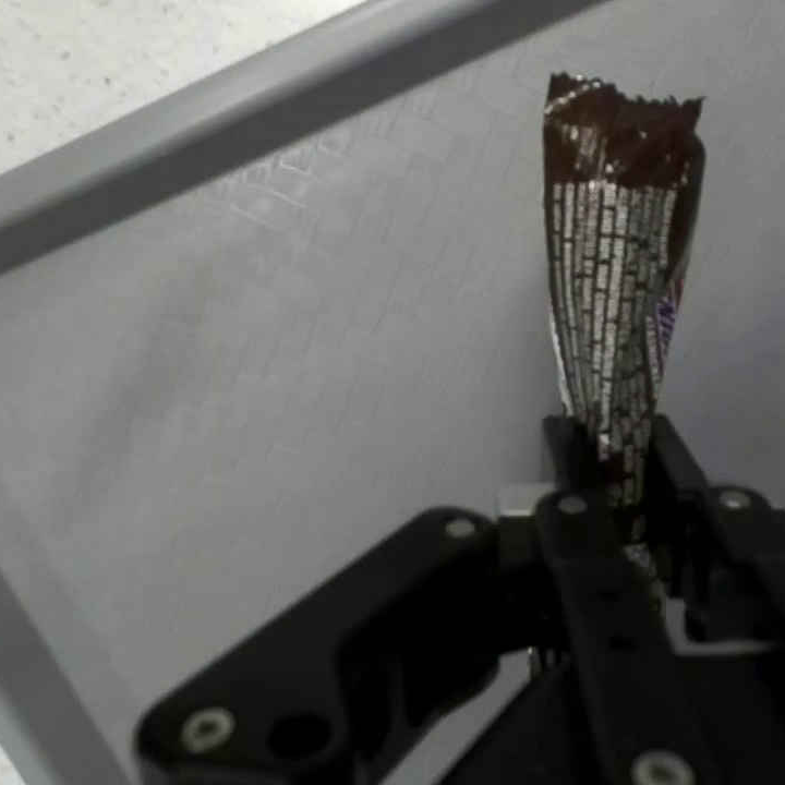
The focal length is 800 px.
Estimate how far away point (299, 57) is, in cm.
18.8
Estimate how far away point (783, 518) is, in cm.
12.2
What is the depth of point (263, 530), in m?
0.24
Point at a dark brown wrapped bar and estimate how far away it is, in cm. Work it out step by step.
Position in the image: (615, 274)
Opposite edges: (550, 291), (679, 291)
Size in pixels = 679 - 550 = 129 px
True size ≈ 2.3 cm
Depth = focal length · true size / size in pixels = 800 · 2.3 / 129 = 14.3 cm
